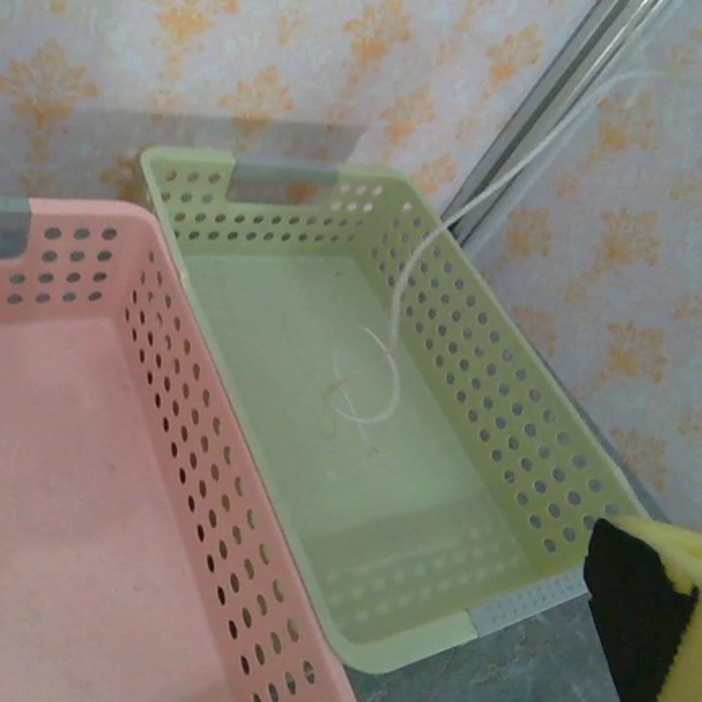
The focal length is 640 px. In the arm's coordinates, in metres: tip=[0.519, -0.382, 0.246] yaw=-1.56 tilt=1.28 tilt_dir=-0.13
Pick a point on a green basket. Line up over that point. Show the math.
Green basket: pixel (514, 395)
Where the gripper would land: below the image
Offset right in the image: about 0.225 m
Offset up in the image: about 0.205 m
Image right, in the arm's axes = (cos(yaw), sin(yaw)) = (cos(-1.56), sin(-1.56)) = (0.011, -1.000)
Image up, in the arm's axes = (-sin(yaw), cos(yaw)) = (1.000, 0.011)
Move = offset right * image right + offset up * image up = 0.225 * (0.011, -1.000) + 0.205 * (1.000, 0.011) = (0.207, -0.223) m
New position = tip + move = (0.519, -0.382) + (0.207, -0.223) = (0.726, -0.605) m
Distance to move = sqrt(0.207^2 + (-0.223)^2) = 0.304 m
Already lined up (within 0.02 m)? 0.304 >= 0.02, so no
